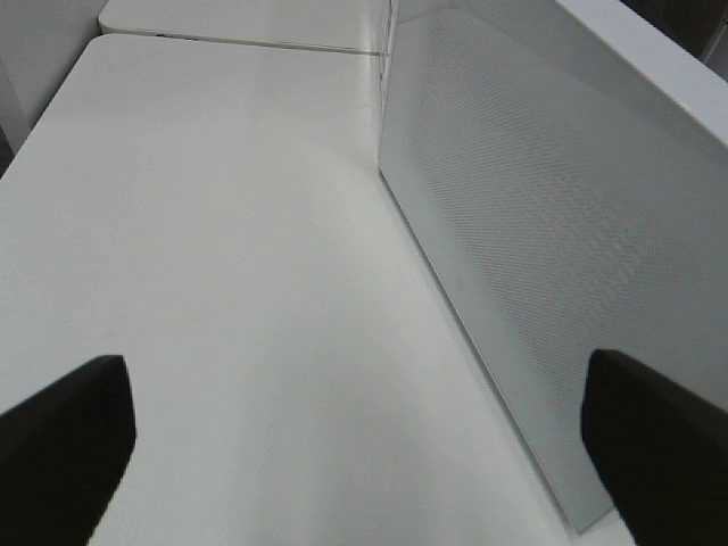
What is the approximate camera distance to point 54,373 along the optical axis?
14.73 inches

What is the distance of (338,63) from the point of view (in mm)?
649

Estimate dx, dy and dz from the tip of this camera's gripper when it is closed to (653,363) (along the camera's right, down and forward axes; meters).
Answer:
(0.125, 0.018, 0.123)

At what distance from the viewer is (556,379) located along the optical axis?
31.8cm

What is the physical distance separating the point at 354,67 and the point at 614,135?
453mm

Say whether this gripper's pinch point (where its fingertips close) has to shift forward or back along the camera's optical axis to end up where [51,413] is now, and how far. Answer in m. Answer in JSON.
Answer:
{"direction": "back", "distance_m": 0.029}

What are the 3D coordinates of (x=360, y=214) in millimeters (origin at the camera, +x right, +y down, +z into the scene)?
(-2, -30, 490)

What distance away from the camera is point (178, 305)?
0.417m

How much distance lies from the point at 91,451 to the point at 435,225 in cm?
36.1

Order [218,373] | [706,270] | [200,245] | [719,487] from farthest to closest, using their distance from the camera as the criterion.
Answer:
[200,245], [218,373], [706,270], [719,487]

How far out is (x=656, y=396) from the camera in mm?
97

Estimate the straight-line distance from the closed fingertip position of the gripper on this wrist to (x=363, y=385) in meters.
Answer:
0.268

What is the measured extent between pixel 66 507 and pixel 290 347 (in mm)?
304

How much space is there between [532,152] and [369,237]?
200 mm

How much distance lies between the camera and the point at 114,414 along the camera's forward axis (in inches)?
4.38

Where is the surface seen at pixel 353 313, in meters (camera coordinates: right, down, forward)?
(-0.007, 0.049, 0.420)

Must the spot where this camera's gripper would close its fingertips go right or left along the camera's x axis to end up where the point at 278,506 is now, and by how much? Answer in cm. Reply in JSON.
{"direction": "left", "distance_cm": 4.8}

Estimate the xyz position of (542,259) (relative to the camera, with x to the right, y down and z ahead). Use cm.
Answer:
(9.8, 0.6, 30.7)

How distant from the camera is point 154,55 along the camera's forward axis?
0.641m

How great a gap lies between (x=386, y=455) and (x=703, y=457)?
0.286 metres

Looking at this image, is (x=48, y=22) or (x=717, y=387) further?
(x=48, y=22)

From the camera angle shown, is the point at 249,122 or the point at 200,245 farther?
the point at 249,122

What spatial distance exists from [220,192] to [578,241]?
12.80 inches

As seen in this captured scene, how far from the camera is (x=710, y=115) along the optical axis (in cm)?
19.9

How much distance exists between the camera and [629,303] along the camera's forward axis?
0.821 feet

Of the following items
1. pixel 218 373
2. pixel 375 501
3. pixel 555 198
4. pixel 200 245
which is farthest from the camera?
pixel 200 245

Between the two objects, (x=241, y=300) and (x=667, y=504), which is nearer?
(x=667, y=504)
